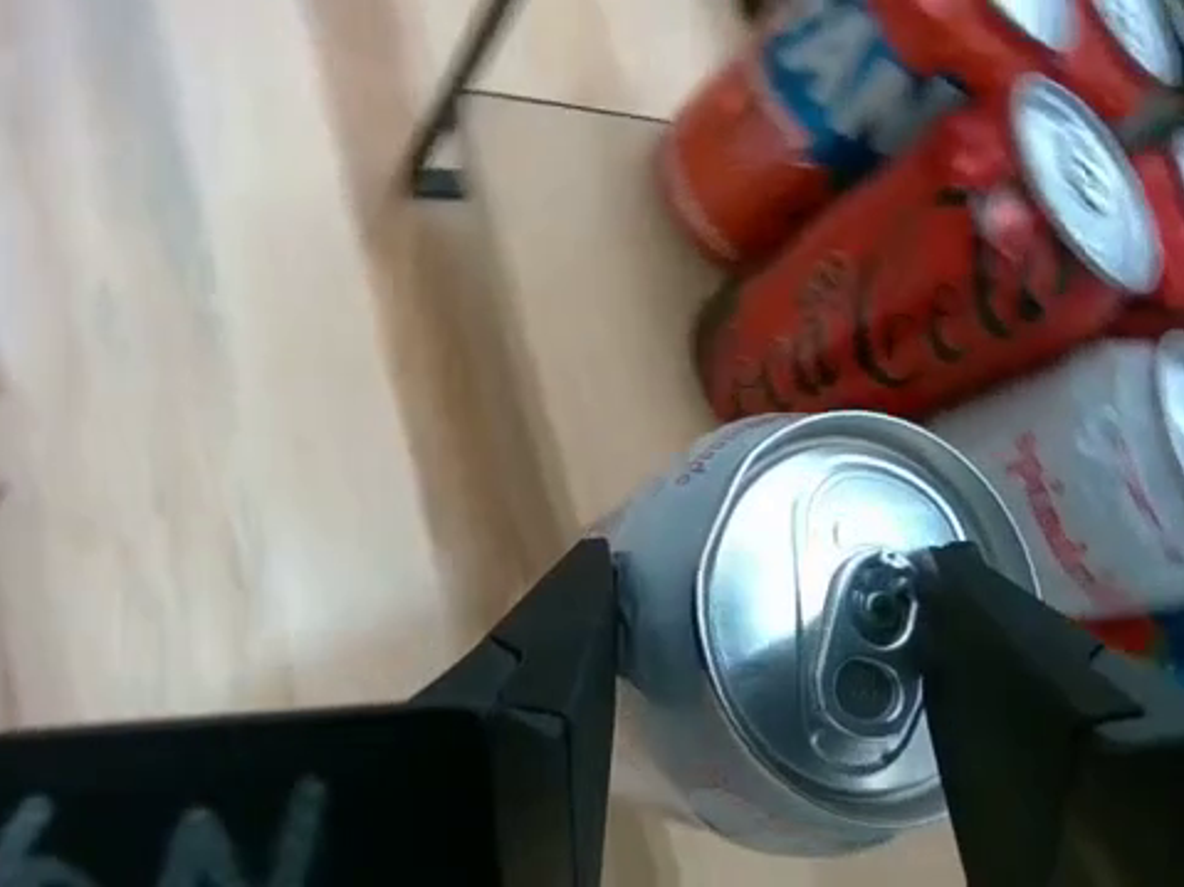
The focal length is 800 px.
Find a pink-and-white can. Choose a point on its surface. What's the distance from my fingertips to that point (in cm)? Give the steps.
Where the fingertips would meet: pixel (771, 582), depth ≈ 10.9 cm
Pink-and-white can: pixel (1116, 445), depth ≈ 16.9 cm
Ahead = object depth − fingertip depth = 16.9 − 10.9 = 6.0 cm
Right of the fingertips ≈ 7.9 cm
Down from the fingertips ≈ -1.8 cm
Distance = √(ahead² + right² + down²) = √(6.0² + 7.9² + (-1.8)²) = 10.1 cm
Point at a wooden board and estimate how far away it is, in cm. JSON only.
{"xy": [577, 329], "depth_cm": 23.1}
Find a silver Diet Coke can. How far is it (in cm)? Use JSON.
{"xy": [774, 742], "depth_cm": 9.2}
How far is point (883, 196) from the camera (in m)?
0.19
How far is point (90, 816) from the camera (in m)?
0.04
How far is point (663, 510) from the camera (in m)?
0.10
